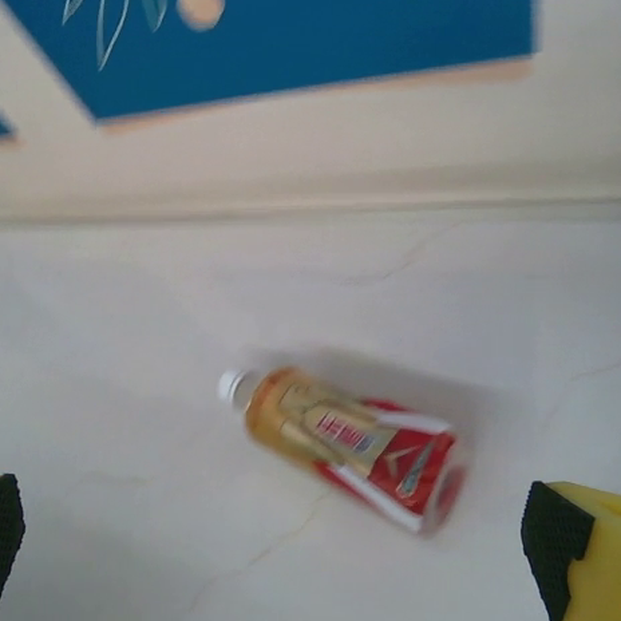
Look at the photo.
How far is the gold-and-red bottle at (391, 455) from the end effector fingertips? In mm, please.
236 millimeters
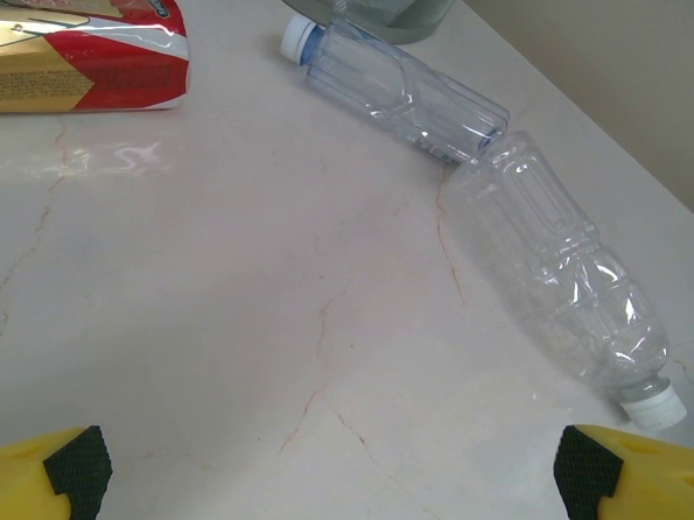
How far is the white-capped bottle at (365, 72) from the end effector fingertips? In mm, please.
312 millimeters
